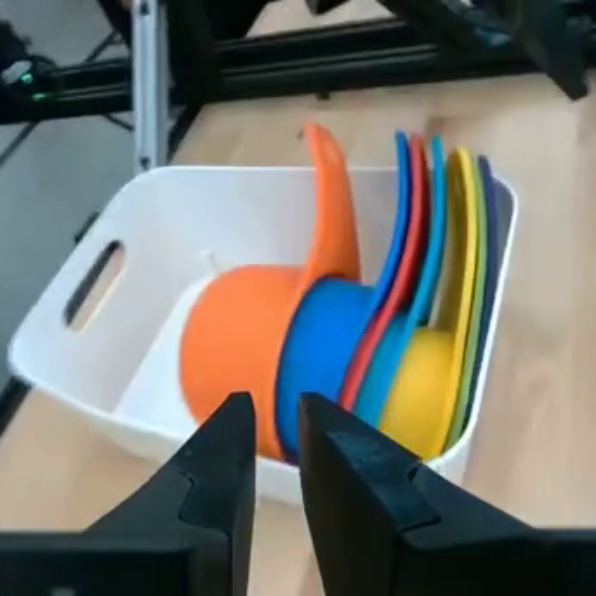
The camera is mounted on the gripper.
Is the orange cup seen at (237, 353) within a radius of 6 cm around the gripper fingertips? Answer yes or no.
no

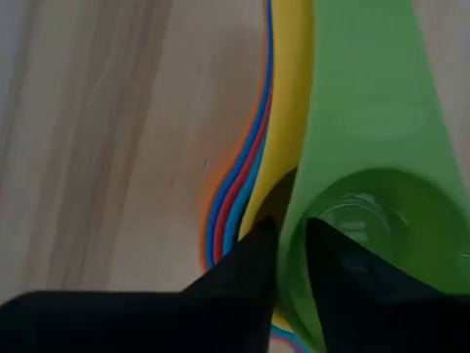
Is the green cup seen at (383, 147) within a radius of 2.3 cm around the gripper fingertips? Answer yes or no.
no

